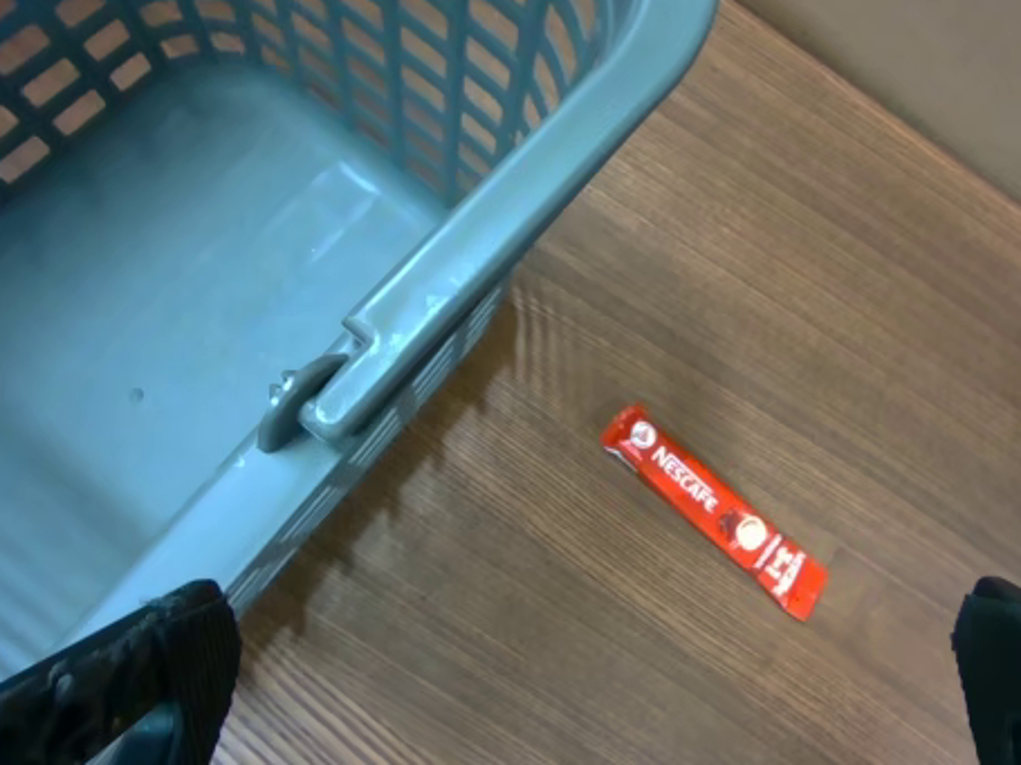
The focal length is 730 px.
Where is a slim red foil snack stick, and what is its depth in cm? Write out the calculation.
Position in the image: (790, 575)
Edges: (614, 419), (815, 598)
Apparent size = sqrt((815 - 614)^2 + (598 - 419)^2) = 269 px
True size ≈ 15.6 cm
Distance from the camera = focal length * true size / apparent size = 730 * 15.6 / 269 = 42.3 cm
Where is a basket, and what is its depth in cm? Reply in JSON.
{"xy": [236, 158], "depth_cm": 41.6}
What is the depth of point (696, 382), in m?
0.449
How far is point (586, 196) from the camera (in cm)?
47.0
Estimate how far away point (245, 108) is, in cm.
42.2
